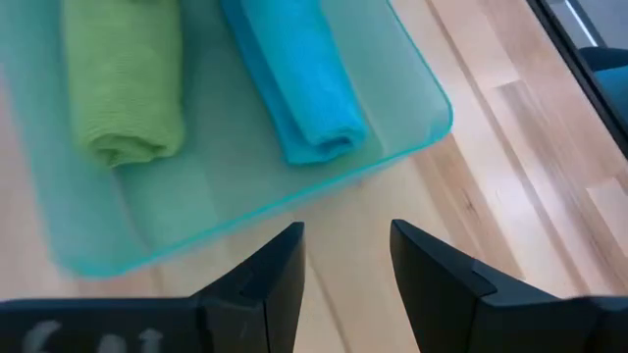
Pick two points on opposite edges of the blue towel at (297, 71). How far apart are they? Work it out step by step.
Actual size ≈ 5.5 cm
Opposite edges: (258, 87), (338, 55)
Size in the image = √((338 - 258)² + (87 - 55)²) = 86 px
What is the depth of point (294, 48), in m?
0.181
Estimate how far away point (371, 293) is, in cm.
19.6
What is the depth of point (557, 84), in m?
0.268
